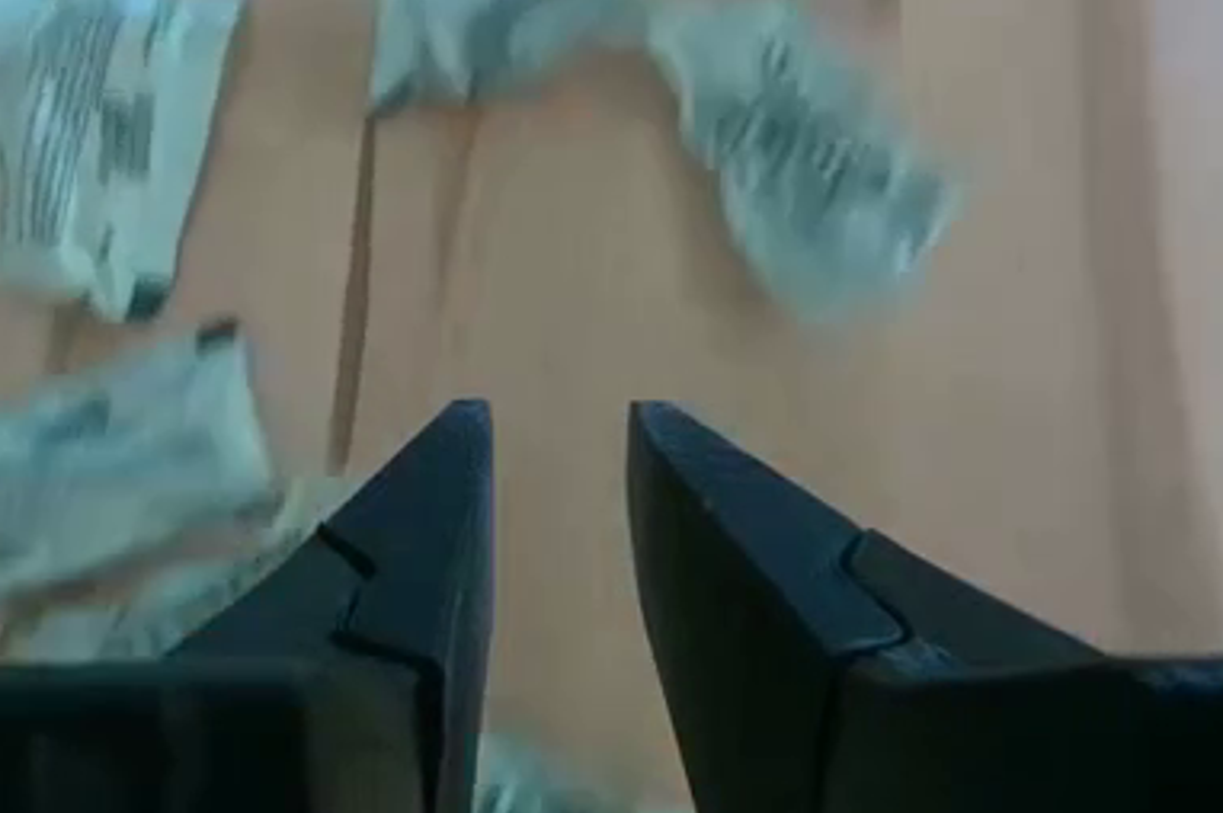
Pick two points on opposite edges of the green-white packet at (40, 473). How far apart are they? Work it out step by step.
True span ≈ 2.6 cm
Opposite edges: (16, 402), (75, 575)
Apparent span = √((75 − 16)² + (575 − 402)²) = 183 px
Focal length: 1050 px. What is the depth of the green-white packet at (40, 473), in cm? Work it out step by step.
Distance from the camera = focal length × true span / apparent span = 1050 × 2.6 / 183 = 14.9 cm
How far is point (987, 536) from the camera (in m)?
0.156
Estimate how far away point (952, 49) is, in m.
0.173
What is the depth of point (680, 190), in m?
0.165
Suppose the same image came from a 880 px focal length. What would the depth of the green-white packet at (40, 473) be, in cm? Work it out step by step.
Distance from the camera = focal length × true span / apparent span = 880 × 2.6 / 183 = 12.5 cm
